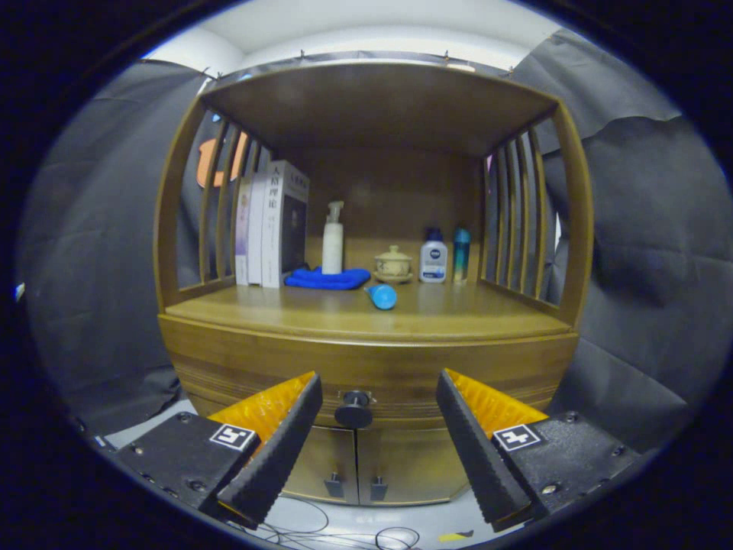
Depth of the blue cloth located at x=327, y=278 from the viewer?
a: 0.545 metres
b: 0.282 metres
a
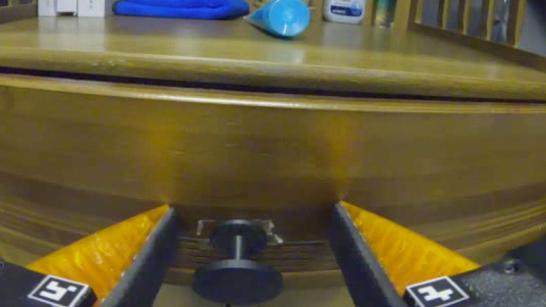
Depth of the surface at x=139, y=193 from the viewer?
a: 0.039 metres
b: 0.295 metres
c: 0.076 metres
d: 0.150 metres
d
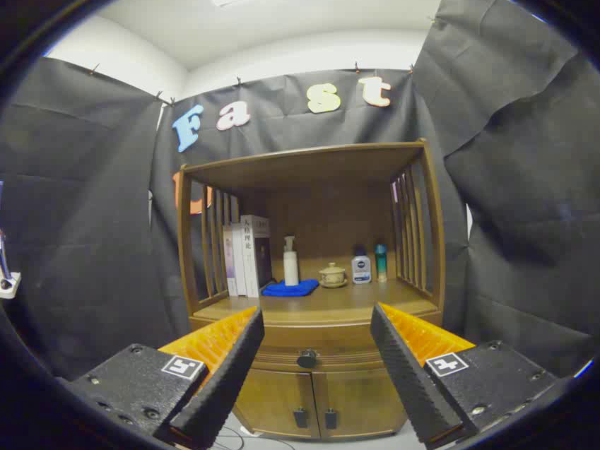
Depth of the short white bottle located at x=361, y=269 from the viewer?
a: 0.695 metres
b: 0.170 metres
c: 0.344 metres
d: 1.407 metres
a
